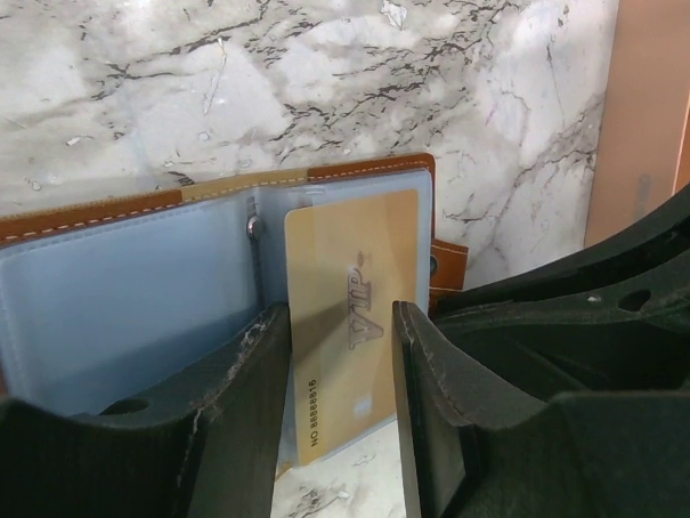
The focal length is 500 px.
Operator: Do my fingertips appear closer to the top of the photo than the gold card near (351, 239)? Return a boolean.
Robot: False
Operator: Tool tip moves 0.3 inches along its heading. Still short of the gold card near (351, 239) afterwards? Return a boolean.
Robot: True
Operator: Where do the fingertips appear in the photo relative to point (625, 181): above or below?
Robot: Below
